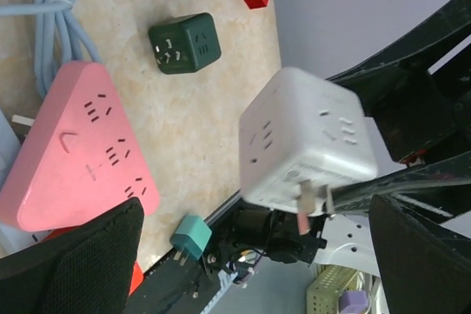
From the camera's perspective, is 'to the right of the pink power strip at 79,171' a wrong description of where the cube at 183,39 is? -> no
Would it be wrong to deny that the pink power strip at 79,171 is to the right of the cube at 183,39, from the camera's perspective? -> no
